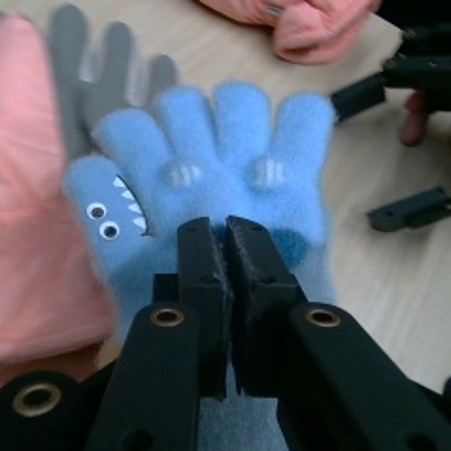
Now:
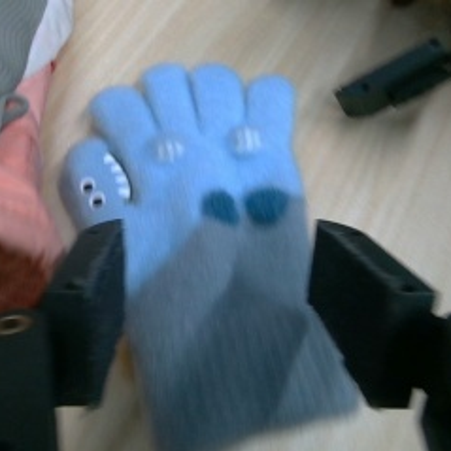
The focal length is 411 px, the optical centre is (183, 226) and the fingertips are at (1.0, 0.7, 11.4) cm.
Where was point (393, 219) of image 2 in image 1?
[410, 312]
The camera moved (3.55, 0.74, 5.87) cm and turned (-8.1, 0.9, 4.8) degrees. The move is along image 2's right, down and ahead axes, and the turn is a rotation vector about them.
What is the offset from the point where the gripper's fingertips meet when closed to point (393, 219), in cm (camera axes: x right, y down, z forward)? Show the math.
Same point in image 1: (410, 312)
Lens distortion: small
Corrected for the turn = (410, 312) rotated by (8.1, -0.9, -4.8) degrees = (402, 234)
Shift in y = 234 - 219 = 15 px
Pixels from centre = 234 - 226 = 8 px
Depth = (focal length * move down - pixels from centre * move ahead) / shift = (411 * 0.74 - 8 * 5.87) / 15 = (304.14 - 46.96) / 15 = 257.18 / 15 = 17.1 cm
Right of the camera = (x - centre x) * depth / focal length = (393 - 183) * 17.1 / 411 = 8.7 cm
Down from the camera = (y - centre y) * depth / focal length = (219 - 226) * 17.1 / 411 = -0.3 cm
From the fingertips = (right, down, depth) - fingertips = (8.7, -0.3, 17.1) - (1.0, 0.7, 11.4) = (7.7, -1.0, 5.7) cm
Would the fingertips close on that exact spot? no
